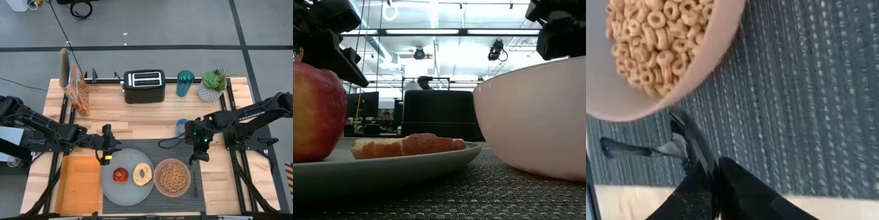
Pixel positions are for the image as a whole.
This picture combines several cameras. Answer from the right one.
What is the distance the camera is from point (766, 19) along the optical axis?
19.3 centimetres

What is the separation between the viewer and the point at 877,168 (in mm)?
177

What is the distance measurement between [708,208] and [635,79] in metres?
0.160

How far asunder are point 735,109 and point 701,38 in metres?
0.062

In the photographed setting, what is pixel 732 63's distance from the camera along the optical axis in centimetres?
20.9

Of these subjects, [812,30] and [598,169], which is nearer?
[812,30]

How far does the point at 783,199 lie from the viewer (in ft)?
0.242

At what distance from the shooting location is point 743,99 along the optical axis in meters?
0.209

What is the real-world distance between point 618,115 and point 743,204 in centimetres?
12.4

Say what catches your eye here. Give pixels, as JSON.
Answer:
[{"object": "spoon", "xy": [673, 138]}]

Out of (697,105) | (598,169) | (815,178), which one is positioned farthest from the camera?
(598,169)

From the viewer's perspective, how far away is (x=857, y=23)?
0.171 m

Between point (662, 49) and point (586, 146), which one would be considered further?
point (586, 146)

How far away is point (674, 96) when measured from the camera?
0.501ft

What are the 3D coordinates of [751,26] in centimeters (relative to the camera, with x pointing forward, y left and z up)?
(19.8, -1.2, 5.5)

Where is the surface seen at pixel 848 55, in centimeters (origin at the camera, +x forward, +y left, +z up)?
(17.5, -6.4, 3.0)

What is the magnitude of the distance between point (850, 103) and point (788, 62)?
44 millimetres

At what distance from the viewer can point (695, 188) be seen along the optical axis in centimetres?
7.7
